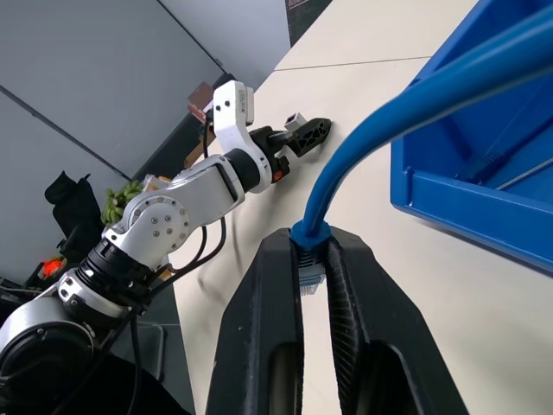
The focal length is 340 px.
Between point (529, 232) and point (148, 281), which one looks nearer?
point (529, 232)

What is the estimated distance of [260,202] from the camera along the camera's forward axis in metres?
0.423

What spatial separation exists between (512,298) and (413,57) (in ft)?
0.976

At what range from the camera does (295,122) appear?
0.402 m

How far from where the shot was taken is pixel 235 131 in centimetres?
35.0

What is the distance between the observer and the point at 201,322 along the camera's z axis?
0.360m

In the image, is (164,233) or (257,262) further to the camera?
(164,233)

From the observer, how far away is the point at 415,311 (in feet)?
0.214

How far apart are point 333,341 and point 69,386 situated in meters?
0.288

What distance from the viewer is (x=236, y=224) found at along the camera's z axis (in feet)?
1.421

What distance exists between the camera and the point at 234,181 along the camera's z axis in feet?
1.093

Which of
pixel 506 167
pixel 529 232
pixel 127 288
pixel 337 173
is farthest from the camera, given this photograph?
pixel 127 288

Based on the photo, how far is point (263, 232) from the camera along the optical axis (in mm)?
382

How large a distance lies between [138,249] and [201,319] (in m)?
0.116

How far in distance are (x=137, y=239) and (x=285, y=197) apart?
0.170 metres

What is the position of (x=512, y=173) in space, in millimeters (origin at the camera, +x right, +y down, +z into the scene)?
(146, -21, 205)

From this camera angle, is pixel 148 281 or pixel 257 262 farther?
pixel 148 281

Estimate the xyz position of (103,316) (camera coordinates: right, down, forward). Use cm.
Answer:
(-14.5, 9.3, 28.9)

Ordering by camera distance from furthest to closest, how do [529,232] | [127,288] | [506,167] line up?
[127,288], [506,167], [529,232]

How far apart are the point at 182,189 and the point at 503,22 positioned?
0.845 feet

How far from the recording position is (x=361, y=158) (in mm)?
65

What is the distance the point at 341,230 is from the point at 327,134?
0.329 meters

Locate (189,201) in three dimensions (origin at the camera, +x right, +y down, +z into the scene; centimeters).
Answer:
(-7.6, -0.6, 31.2)
